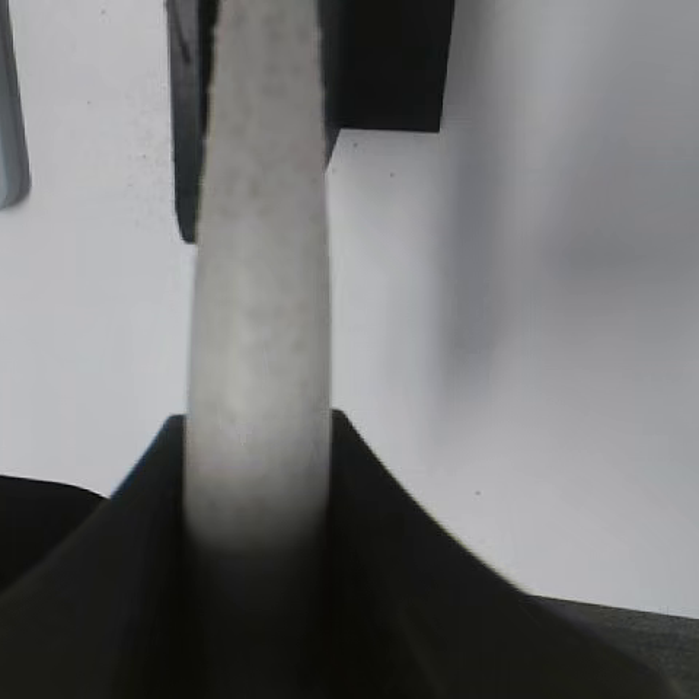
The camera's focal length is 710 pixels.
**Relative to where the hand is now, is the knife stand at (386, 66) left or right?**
I'm going with right.

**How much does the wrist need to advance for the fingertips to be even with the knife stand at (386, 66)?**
Estimated 4.7 inches.

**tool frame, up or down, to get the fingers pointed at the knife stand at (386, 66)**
It's up in the gripper's frame.

